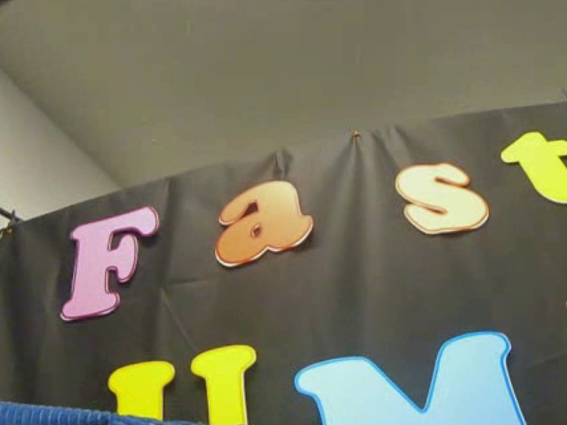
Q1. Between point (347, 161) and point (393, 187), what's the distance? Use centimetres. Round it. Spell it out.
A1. Seventeen centimetres

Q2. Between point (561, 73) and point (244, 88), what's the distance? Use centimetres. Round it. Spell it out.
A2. Two hundred four centimetres

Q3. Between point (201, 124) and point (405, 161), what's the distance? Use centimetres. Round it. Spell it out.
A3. One hundred ninety-two centimetres

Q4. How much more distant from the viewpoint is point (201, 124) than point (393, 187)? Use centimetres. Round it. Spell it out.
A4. One hundred seventy-three centimetres

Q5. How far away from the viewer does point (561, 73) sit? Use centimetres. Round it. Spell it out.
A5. Two hundred twenty-five centimetres

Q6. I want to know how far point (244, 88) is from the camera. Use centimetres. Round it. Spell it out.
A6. Two hundred forty-four centimetres

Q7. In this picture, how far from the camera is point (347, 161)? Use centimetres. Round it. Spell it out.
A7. One hundred four centimetres

